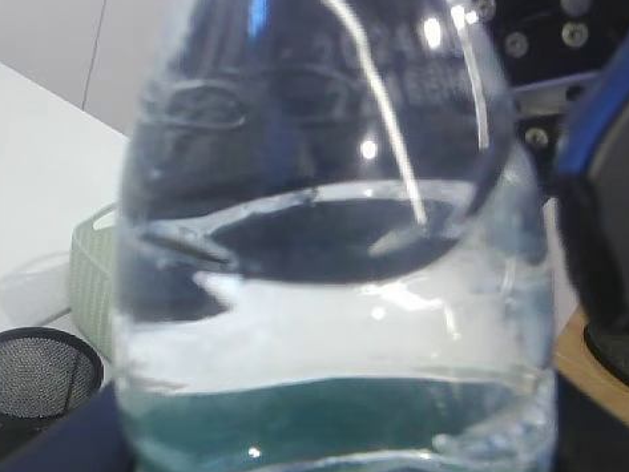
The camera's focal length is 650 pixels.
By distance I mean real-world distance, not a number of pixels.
range pixel (92, 20) to pixel (53, 298) ... 816 mm
lens-to-pixel (93, 454) distance ... 77 mm
distance camera to pixel (87, 201) ... 798 mm
estimated depth of pixel (24, 79) ... 1022 mm
farther item, pixel (92, 20) vs pixel (53, 298) ... Pixel (92, 20)
